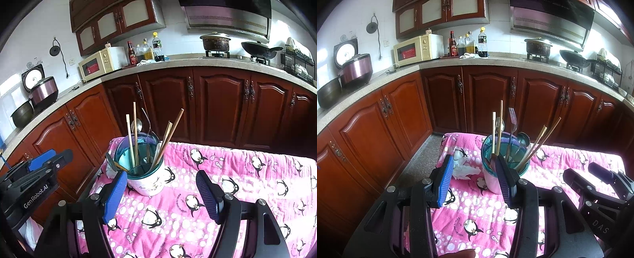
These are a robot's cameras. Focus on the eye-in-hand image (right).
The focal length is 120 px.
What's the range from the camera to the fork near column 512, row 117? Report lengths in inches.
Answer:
Roughly 11.7 in.
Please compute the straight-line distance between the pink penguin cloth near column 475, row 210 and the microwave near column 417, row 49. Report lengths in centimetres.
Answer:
It's about 132.7 cm.
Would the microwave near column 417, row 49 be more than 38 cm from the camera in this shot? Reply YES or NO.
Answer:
YES.
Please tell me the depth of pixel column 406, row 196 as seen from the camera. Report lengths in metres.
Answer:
Its depth is about 0.066 m.
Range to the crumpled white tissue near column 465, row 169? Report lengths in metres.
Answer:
The depth is 0.345 m.
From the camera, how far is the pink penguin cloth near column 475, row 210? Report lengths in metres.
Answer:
Somewhere near 0.274 m.
